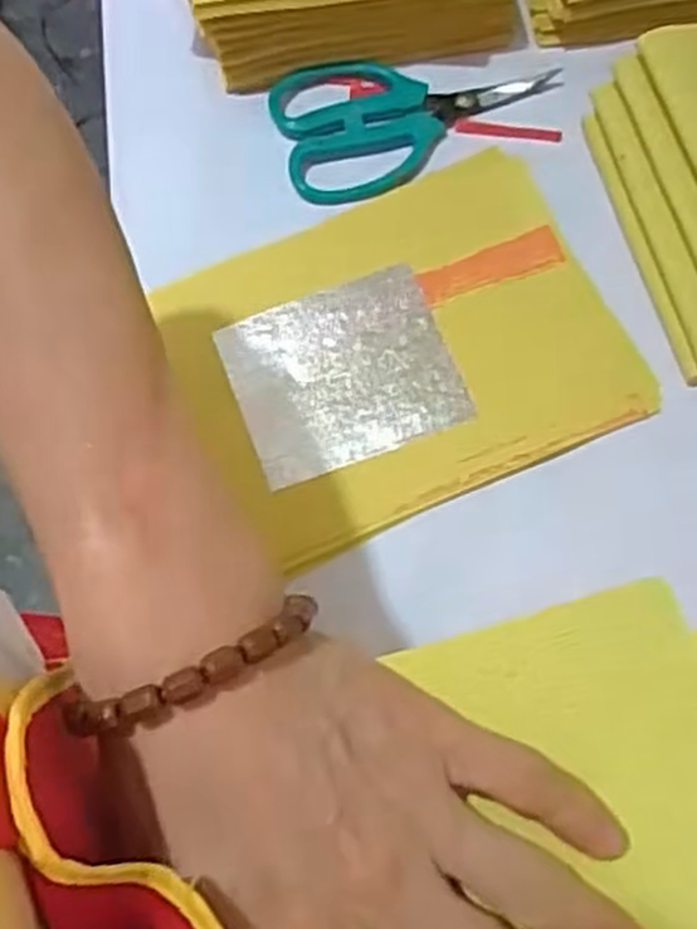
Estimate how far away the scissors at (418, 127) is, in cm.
52.3
